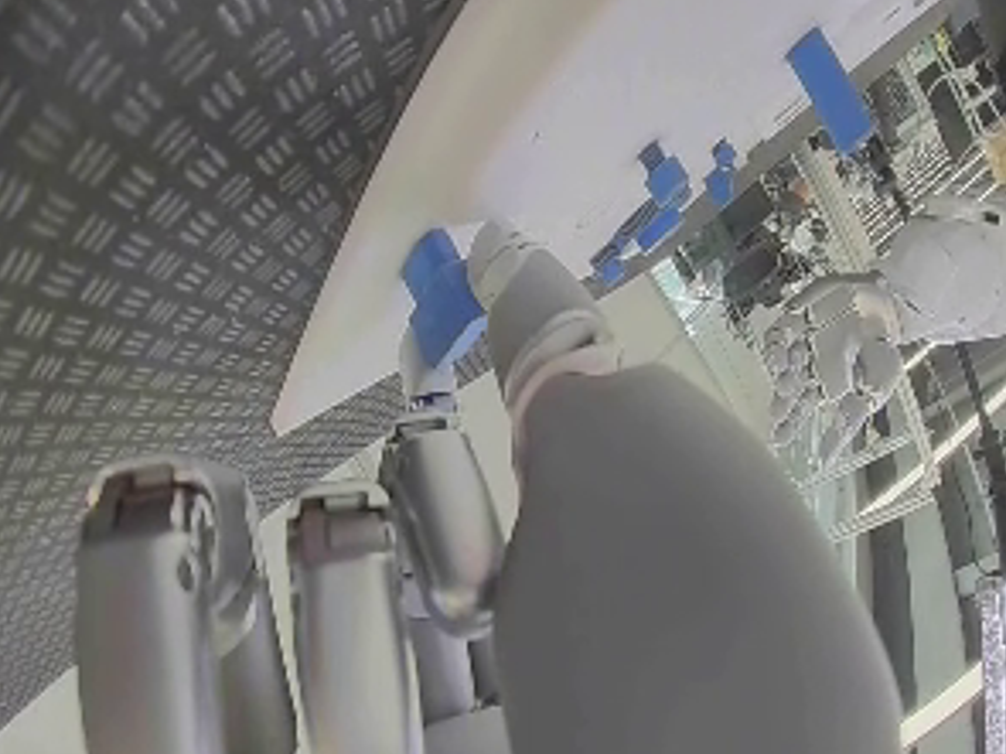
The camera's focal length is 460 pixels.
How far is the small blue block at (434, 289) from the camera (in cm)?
10.6
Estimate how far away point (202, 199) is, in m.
0.060
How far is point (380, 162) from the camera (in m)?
0.085
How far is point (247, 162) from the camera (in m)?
0.062
